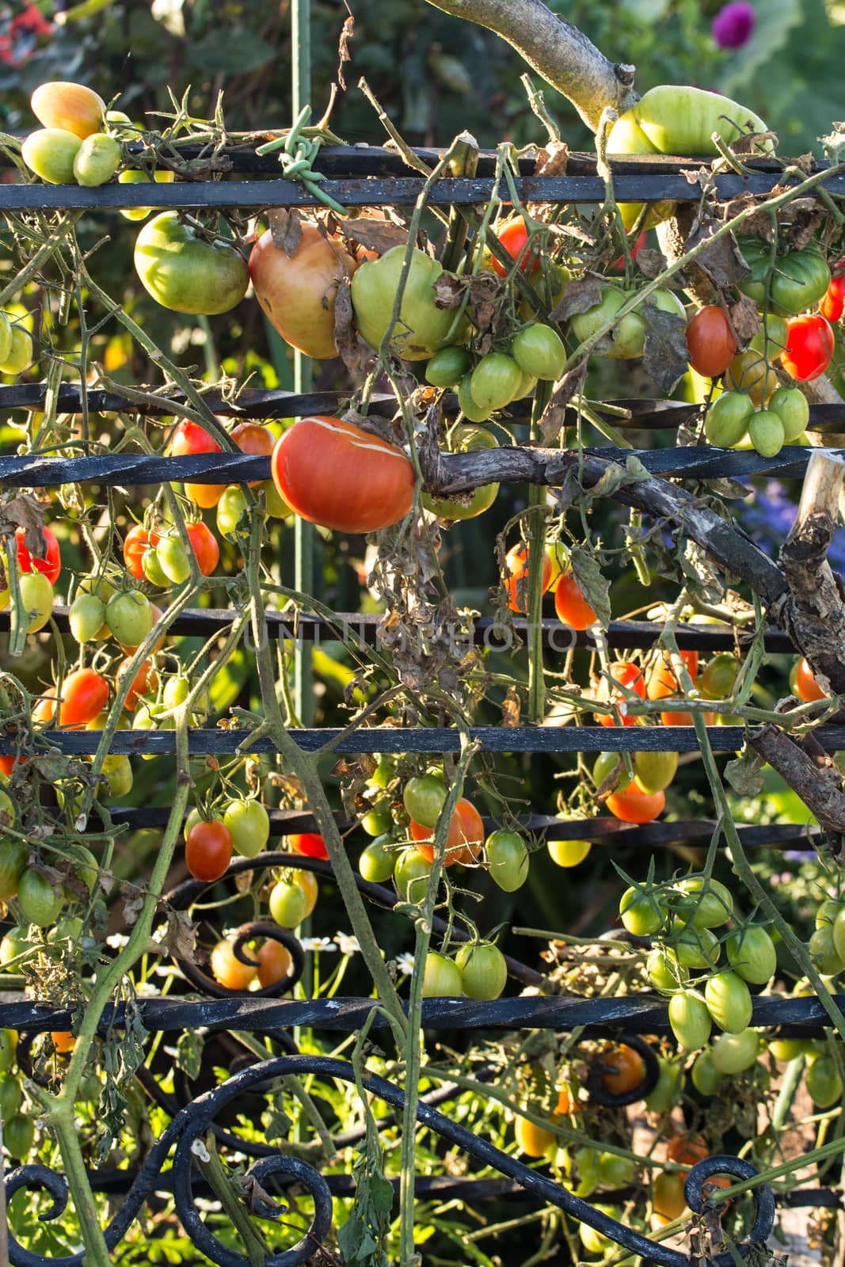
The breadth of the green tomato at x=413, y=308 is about 6.5 cm.
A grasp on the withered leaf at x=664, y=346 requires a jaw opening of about 2.7 cm.
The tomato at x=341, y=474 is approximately 9.1 cm in width.
